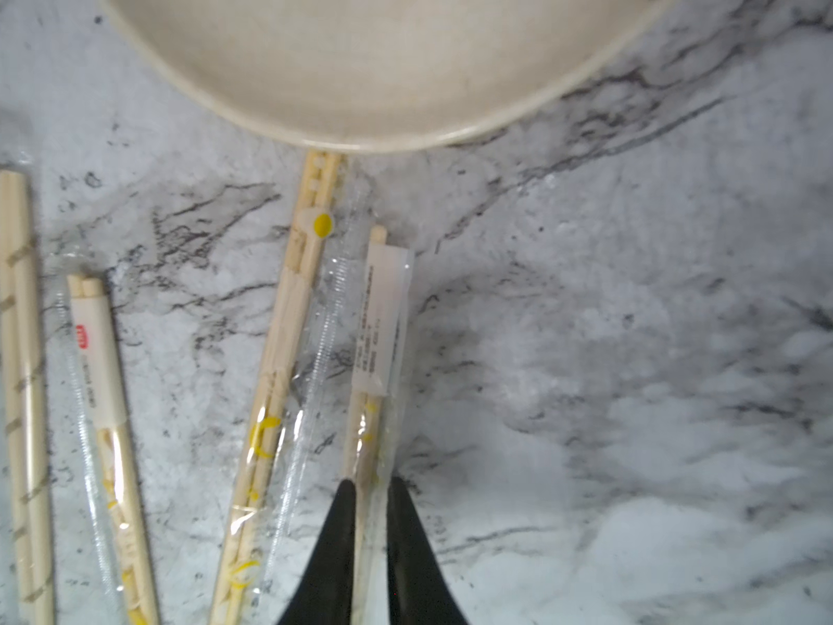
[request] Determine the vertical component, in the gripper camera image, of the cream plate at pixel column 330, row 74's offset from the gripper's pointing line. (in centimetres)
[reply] up: 9.7 cm
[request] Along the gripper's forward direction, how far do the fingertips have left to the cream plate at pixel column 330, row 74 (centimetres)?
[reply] 4.1 cm
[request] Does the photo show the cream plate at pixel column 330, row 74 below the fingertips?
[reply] no
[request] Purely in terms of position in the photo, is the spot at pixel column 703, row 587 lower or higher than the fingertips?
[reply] lower
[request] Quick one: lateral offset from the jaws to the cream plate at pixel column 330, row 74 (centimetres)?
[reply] left: 1.1 cm
